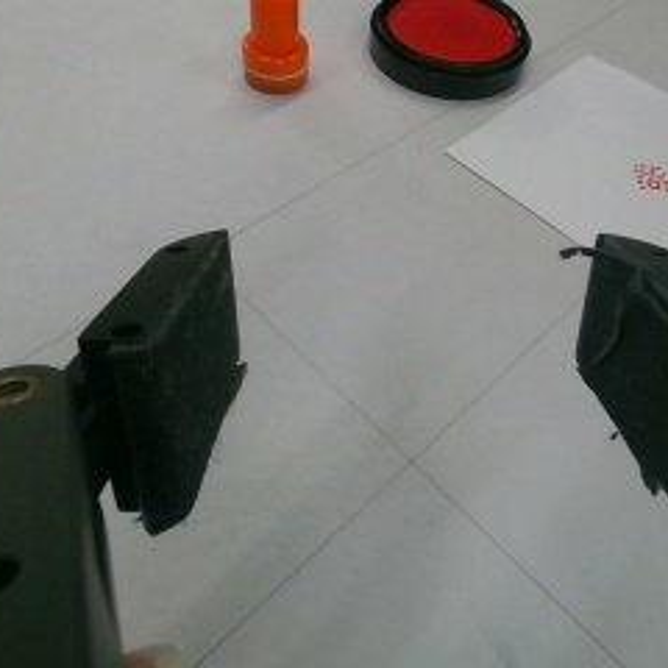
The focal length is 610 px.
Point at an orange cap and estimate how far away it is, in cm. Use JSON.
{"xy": [274, 43], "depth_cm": 22.5}
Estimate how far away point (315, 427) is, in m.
0.160
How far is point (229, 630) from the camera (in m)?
0.131
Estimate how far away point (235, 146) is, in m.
0.218
